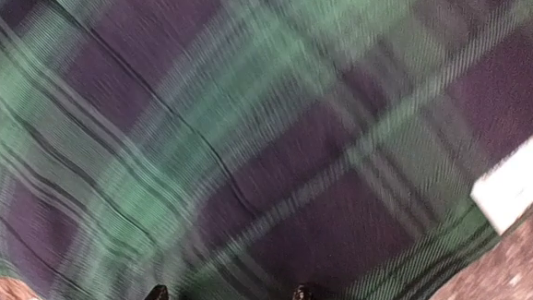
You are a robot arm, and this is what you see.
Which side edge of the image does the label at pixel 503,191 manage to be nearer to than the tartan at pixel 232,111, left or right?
right
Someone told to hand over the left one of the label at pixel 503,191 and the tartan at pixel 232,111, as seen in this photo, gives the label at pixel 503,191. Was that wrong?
yes
